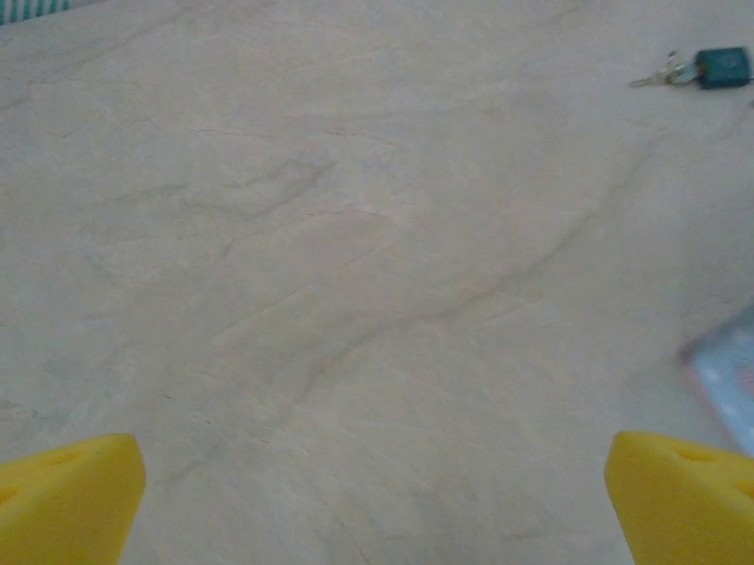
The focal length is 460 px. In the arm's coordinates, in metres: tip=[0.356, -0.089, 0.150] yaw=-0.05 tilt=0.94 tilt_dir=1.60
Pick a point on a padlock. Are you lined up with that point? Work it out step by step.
Padlock: pixel (722, 66)
Going straight down, the gripper lands at: (406, 495)
Error right in the image ≈ 0.200 m
Error up in the image ≈ 0.228 m
Image right, in the arm's axes = (cos(yaw), sin(yaw)) = (cos(-0.05), sin(-0.05)) = (0.999, -0.050)
Image up, in the arm's axes = (-sin(yaw), cos(yaw)) = (0.050, 0.999)
Move = error right * image right + error up * image up = 0.200 * (0.999, -0.050) + 0.228 * (0.050, 0.999) = (0.211, 0.218) m
New position = tip + move = (0.356, -0.089) + (0.211, 0.218) = (0.567, 0.129) m
Length of the move = sqrt(0.211^2 + 0.218^2) = 0.303 m
Lined up (within 0.02 m)? 0.303 >= 0.02, so no
